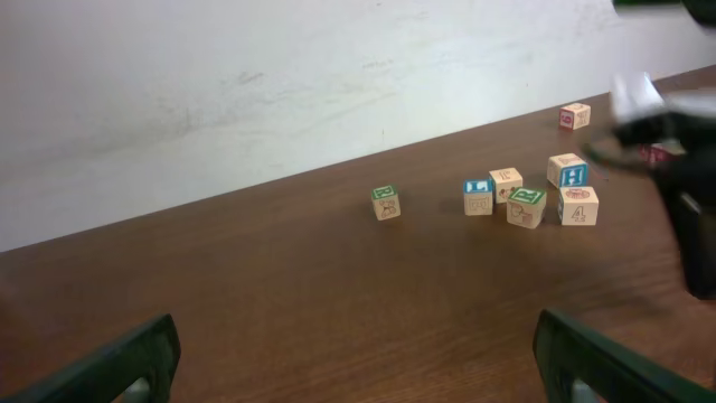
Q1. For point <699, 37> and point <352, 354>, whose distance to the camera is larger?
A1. Point <699, 37>.

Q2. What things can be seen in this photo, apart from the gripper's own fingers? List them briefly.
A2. letter and number blocks, a brown wooden surface, a pale wall, a blurry black object

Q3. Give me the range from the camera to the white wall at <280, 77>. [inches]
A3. Approx. 21.7 inches.

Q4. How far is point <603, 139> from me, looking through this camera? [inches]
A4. Approx. 20.3 inches.

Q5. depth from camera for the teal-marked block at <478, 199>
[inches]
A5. Approx. 16.2 inches.

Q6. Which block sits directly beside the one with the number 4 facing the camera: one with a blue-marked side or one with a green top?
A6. the one with a blue-marked side

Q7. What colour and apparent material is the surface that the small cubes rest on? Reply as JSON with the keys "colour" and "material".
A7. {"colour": "brown", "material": "wood"}

